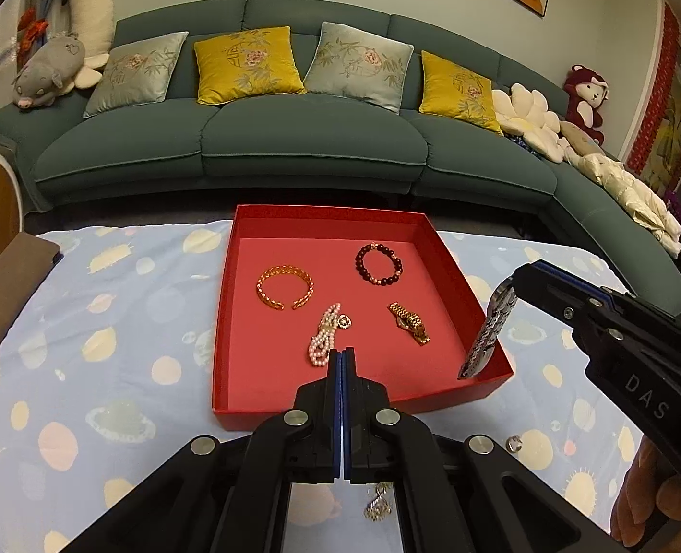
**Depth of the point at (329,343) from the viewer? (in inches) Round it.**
approx. 11 inches

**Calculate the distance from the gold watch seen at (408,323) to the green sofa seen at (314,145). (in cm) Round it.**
approx. 68 centimeters

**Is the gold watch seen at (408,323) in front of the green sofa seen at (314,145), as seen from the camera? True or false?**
true

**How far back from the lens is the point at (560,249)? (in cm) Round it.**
approx. 51 centimeters

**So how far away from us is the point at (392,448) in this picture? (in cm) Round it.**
approx. 7 centimeters

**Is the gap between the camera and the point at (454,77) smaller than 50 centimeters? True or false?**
false

